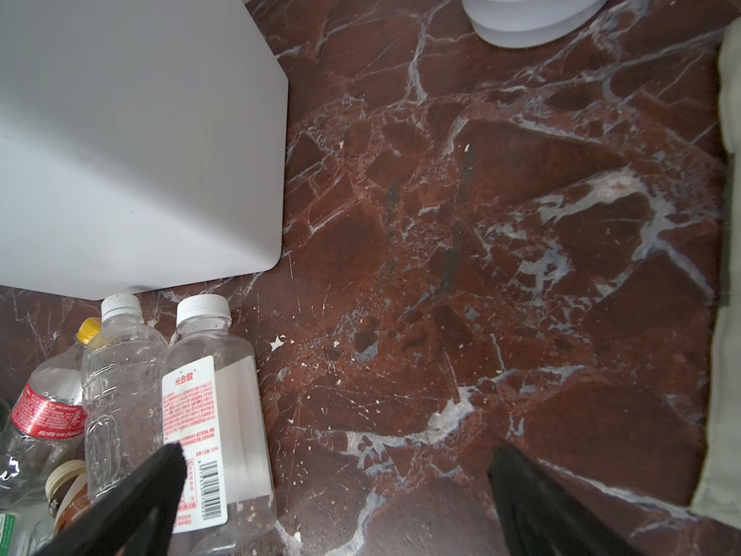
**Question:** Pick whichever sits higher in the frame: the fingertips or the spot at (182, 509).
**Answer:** the fingertips

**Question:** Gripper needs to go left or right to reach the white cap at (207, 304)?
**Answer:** left

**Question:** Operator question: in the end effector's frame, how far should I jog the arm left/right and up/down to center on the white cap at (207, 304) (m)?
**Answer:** left: 0.095m and down: 0.037m

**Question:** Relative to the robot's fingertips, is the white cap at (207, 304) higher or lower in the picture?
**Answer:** higher

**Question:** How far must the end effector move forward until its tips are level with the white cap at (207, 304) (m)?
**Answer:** about 0.148m

